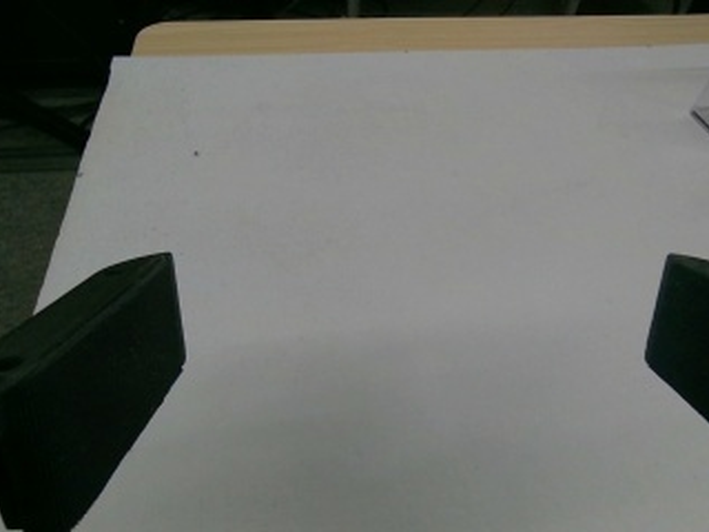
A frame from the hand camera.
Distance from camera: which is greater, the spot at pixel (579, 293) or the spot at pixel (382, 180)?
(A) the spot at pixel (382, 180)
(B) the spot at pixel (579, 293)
A
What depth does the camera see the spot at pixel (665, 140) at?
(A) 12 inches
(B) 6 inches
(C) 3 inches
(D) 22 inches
A
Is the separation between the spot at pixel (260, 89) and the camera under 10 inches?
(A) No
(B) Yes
A
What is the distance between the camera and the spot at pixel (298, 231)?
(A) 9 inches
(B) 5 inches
A
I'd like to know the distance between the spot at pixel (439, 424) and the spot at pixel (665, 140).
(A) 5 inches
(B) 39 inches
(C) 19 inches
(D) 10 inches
D
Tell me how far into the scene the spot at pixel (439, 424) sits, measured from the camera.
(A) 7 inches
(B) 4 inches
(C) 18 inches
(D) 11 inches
A
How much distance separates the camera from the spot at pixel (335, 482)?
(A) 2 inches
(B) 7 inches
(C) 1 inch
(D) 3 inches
B
